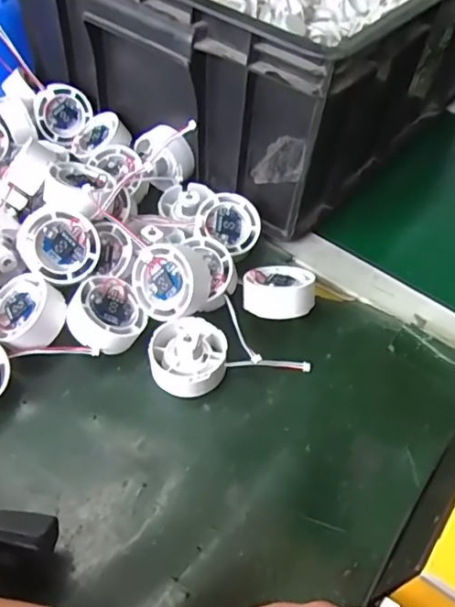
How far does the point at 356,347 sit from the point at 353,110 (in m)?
0.19

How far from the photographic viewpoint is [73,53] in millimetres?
524

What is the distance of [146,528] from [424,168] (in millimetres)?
711

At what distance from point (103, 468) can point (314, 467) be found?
0.13 metres

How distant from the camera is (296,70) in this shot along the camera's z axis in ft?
1.24

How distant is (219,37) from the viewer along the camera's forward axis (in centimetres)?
40.6

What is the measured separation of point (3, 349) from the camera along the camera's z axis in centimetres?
35.5

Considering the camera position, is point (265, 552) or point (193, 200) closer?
point (265, 552)

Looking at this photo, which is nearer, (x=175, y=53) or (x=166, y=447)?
(x=166, y=447)

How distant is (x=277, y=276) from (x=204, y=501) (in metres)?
0.18

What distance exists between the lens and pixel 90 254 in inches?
15.45

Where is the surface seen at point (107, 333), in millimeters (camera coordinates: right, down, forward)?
(-83, 21, 369)

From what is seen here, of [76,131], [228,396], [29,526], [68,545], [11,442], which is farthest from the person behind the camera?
[76,131]

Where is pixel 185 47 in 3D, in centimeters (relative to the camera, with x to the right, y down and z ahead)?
(-3.2, -19.0, 40.8)

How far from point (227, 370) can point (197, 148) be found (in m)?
0.21

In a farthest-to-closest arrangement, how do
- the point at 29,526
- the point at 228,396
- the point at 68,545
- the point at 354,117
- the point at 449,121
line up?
the point at 449,121, the point at 354,117, the point at 228,396, the point at 68,545, the point at 29,526

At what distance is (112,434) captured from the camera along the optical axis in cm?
34.9

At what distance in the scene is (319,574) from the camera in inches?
11.82

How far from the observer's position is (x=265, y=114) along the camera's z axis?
432mm

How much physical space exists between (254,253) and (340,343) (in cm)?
11.1

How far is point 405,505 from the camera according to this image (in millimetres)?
333

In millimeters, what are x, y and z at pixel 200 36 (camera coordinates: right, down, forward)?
(-20, -196, 406)

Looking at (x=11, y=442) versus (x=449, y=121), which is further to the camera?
(x=449, y=121)
